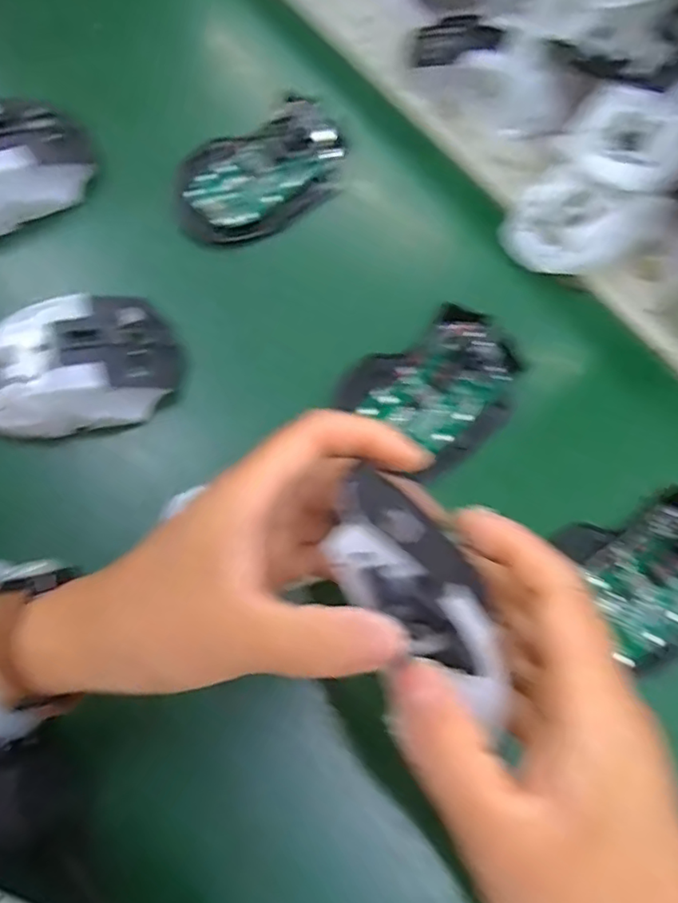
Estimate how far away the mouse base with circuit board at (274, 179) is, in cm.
35.7
